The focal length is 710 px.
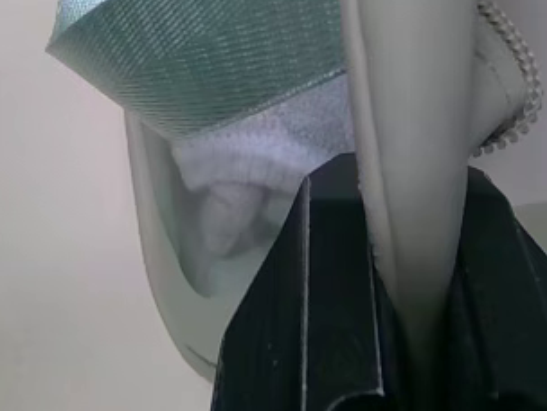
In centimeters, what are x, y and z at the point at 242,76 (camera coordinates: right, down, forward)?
(-0.5, -2.1, 11.5)

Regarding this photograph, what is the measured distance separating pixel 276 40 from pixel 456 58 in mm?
46

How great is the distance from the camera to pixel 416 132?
0.206 ft

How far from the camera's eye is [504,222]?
6.9cm

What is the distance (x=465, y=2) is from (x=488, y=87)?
0.066 feet

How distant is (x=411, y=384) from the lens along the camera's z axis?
0.228 feet

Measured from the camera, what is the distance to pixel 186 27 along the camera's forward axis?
0.110 meters

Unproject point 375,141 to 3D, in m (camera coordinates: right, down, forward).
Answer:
(0.009, -0.006, 0.064)

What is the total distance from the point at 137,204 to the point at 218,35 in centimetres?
10.3

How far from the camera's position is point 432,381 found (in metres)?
0.069

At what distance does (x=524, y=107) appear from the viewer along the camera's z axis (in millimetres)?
90

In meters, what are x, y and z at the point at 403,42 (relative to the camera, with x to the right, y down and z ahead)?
(0.012, -0.014, 0.062)

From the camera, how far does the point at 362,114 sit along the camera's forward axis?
0.064 m

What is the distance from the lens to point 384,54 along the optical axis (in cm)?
6.2

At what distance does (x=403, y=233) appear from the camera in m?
0.065
